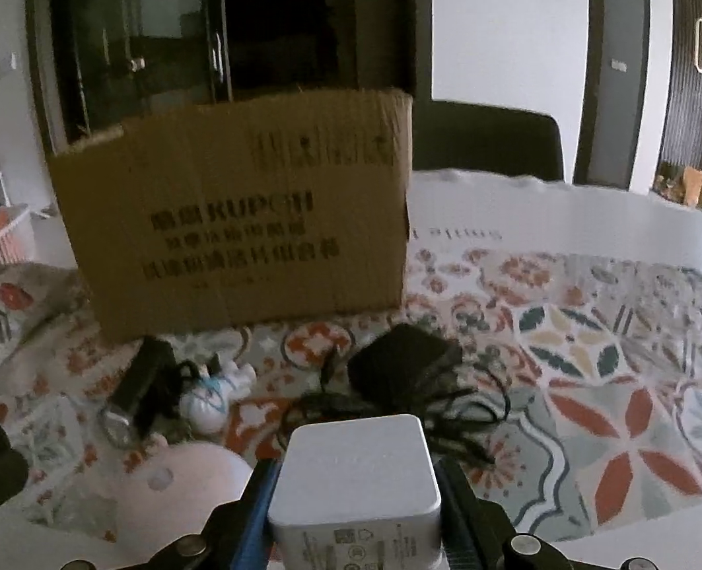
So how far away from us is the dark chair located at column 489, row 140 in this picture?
I'd estimate 0.775 metres.

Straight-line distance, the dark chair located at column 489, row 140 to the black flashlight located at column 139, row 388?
Roughly 0.787 metres in a straight line.

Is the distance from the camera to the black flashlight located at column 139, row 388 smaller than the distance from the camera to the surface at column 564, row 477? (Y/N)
N.

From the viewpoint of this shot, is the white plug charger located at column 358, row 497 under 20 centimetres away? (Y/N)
Y.

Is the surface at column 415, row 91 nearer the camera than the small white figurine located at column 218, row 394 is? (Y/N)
N.

